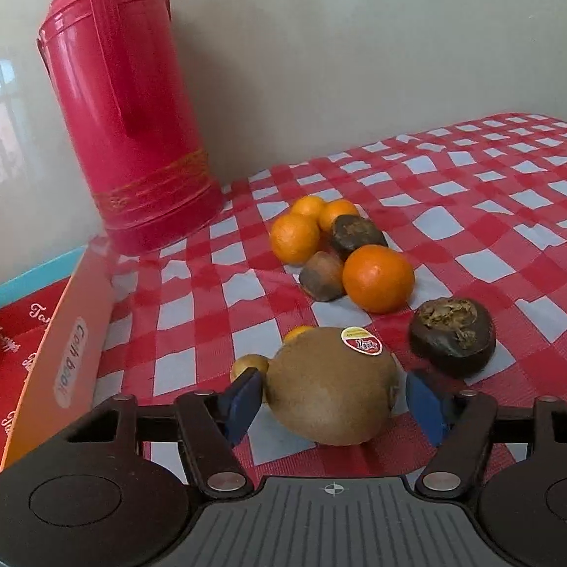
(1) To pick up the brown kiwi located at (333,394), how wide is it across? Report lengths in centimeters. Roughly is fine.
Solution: It measures about 5 centimeters.
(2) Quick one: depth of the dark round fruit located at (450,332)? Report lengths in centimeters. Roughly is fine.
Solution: That's 16 centimeters.
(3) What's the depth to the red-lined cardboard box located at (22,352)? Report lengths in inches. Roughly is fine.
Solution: The camera is 10 inches from the red-lined cardboard box located at (22,352).
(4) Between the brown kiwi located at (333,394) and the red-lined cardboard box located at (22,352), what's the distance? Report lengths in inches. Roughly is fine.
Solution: ~12 inches
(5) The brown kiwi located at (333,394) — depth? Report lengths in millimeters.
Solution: I'd estimate 134 millimeters.
